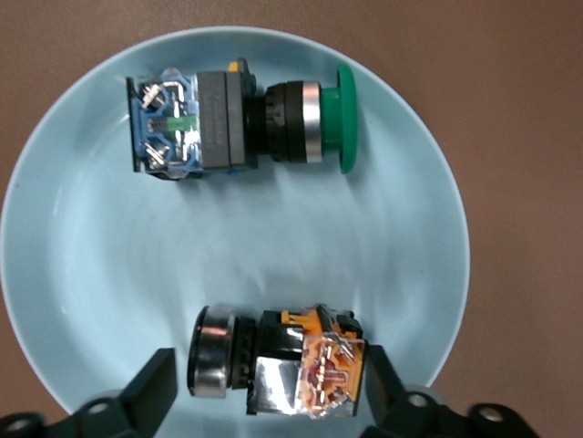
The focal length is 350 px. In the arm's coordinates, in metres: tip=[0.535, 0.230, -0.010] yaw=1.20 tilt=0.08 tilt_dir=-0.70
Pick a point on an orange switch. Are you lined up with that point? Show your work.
Orange switch: pixel (278, 360)
Going straight down, the gripper lands at: (272, 356)
Error right in the picture ≈ 0.005 m
Error up in the picture ≈ 0.015 m
Picture right, in the arm's axes = (cos(yaw), sin(yaw)) = (cos(1.20), sin(1.20)) = (0.362, 0.932)
Picture up, in the arm's axes = (-sin(yaw), cos(yaw)) = (-0.932, 0.362)
Move = error right * picture right + error up * picture up = 0.005 * (0.362, 0.932) + 0.015 * (-0.932, 0.362) = (-0.012, 0.010) m
Target = tip + move = (0.535, 0.230) + (-0.012, 0.010) = (0.523, 0.240) m
Distance to move = sqrt((-0.012)^2 + 0.010^2) = 0.016 m
Lined up (within 0.02 m)? 0.016 < 0.02, so yes
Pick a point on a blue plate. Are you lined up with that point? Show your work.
Blue plate: pixel (54, 301)
Going straight down, the gripper lands at: (272, 356)
Error right in the picture ≈ -0.095 m
Error up in the picture ≈ 0.031 m
Picture right, in the arm's axes = (cos(yaw), sin(yaw)) = (cos(1.20), sin(1.20)) = (0.362, 0.932)
Picture up, in the arm's axes = (-sin(yaw), cos(yaw)) = (-0.932, 0.362)
Move = error right * picture right + error up * picture up = -0.095 * (0.362, 0.932) + 0.031 * (-0.932, 0.362) = (-0.063, -0.077) m
Target = tip + move = (0.535, 0.230) + (-0.063, -0.077) = (0.472, 0.153) m
Distance to move = sqrt((-0.063)^2 + (-0.077)^2) = 0.099 m
Lined up (within 0.02 m)? 0.099 >= 0.02, so no
